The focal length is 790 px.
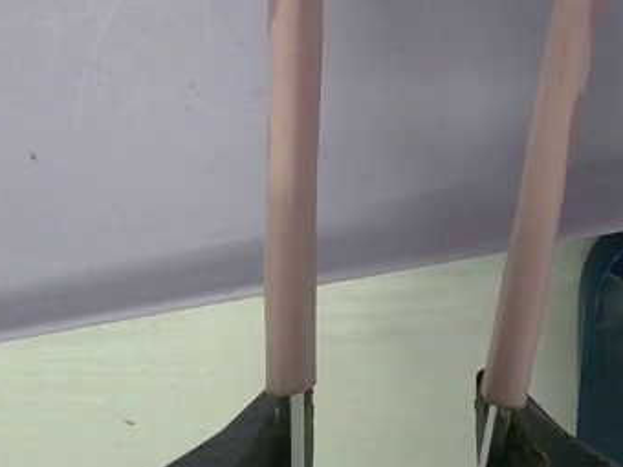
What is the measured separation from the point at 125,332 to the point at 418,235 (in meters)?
0.074

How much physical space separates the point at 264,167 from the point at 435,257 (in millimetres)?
40

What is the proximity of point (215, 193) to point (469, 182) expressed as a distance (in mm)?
53

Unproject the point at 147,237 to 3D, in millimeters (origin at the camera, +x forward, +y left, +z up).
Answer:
(176, 35, -1)

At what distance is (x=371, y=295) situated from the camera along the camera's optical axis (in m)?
0.180

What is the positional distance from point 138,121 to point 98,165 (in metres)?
0.014

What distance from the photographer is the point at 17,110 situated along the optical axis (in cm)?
16.4

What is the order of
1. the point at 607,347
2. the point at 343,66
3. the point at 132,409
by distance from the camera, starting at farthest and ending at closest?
the point at 132,409
the point at 607,347
the point at 343,66

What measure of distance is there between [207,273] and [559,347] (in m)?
0.084

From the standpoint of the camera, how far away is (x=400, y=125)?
15.8cm

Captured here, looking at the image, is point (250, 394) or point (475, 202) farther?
point (250, 394)

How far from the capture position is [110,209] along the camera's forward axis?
0.173 m

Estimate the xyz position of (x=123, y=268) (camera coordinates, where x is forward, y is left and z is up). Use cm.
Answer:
(18.0, 4.1, -0.8)

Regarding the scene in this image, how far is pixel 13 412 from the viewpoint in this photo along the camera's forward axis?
206mm

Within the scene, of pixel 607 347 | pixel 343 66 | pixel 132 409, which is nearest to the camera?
pixel 343 66

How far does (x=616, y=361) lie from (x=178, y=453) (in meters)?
0.115

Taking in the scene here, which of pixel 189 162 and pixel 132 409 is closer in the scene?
pixel 189 162

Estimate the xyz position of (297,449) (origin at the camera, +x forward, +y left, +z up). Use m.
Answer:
(0.118, 0.002, -0.033)

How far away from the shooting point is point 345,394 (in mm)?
195

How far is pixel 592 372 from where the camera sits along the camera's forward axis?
183 mm

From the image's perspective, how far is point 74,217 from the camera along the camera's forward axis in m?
0.175

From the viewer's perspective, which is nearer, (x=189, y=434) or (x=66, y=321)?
(x=66, y=321)

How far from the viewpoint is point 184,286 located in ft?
0.581
